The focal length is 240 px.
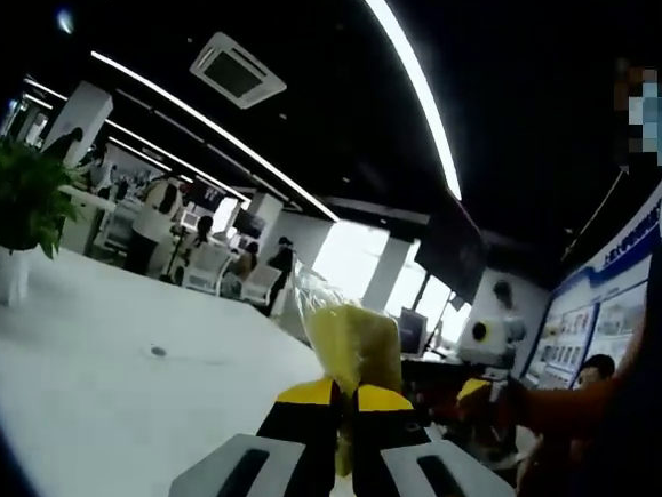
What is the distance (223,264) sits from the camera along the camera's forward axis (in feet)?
8.195

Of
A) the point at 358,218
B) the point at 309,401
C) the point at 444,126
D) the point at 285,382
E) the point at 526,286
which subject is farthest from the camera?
the point at 358,218

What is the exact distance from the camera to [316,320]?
0.377ft

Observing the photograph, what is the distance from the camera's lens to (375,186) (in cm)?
379.1

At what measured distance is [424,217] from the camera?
378.7 centimetres

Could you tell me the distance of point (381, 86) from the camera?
1.835 m

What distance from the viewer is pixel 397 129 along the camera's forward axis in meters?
2.348

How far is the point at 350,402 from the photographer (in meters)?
0.094

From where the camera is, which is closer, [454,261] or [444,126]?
[454,261]

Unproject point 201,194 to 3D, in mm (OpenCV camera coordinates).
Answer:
(-1828, -781, 3022)

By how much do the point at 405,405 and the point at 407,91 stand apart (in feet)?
7.705

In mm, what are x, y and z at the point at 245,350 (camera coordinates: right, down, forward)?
(-278, 318, 689)

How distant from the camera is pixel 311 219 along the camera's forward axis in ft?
19.225

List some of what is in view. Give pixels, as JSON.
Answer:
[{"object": "clear bag", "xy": [350, 342]}]

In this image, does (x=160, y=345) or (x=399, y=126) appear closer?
(x=160, y=345)

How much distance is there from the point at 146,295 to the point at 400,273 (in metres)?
4.349

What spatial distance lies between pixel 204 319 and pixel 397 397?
0.846m

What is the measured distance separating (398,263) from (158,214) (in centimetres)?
410.5
